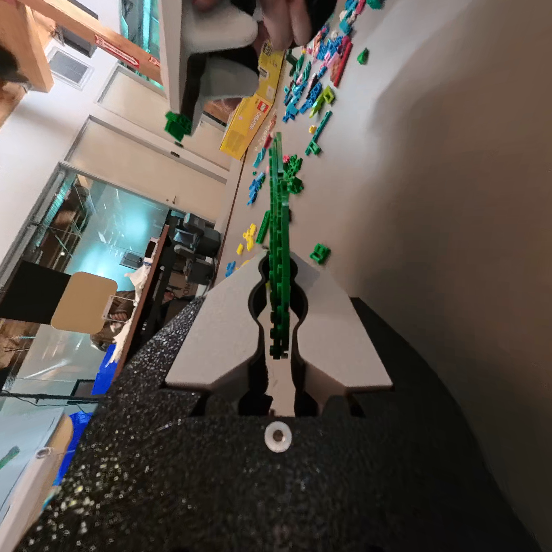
Question: Does the camera see point 451,22 at a greater distance than the flat green brick assembly near 279,221?
Answer: yep

Question: how far the flat green brick assembly near 279,221 from the yellow box near 254,119
(in centimeters) Number only.
Answer: 53.8

Question: Is point 197,165 located more distant from the camera compared to the yellow box near 254,119?
Answer: yep

Question: Along the viewing direction, how far away is point 490,108? (in centimeters) Number only.
Answer: 10.9

Question: Next: point 512,187 or point 203,173, which is closer to the camera?
Answer: point 512,187

Question: Find the distance between point 360,463 and the camera. (in centimeters) Number only.
Answer: 4.6

Question: distance camera point 343,175
(in centimeters) Number only.
Answer: 19.6

Question: How far is point 203,173 from point 512,187? (in centimeters) Number only.
Answer: 500.4

